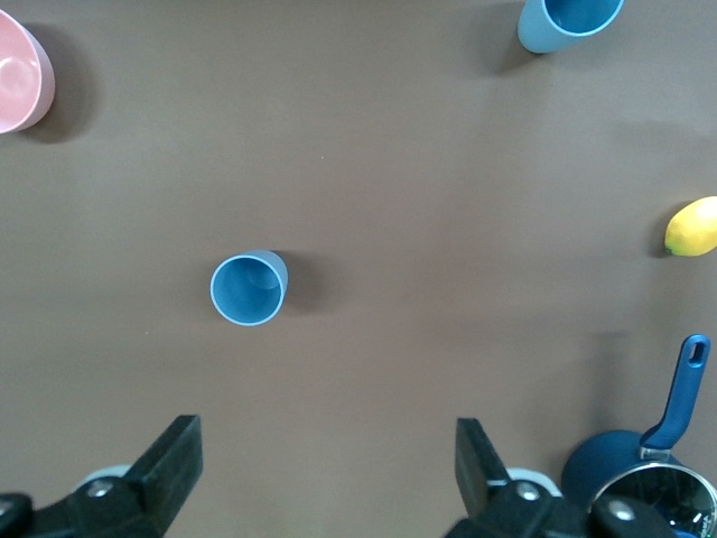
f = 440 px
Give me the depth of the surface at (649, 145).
about 52.8 cm
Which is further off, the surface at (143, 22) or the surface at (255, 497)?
the surface at (255, 497)
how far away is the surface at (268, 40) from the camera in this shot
about 51.1 cm
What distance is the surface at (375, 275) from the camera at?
about 56.6 cm
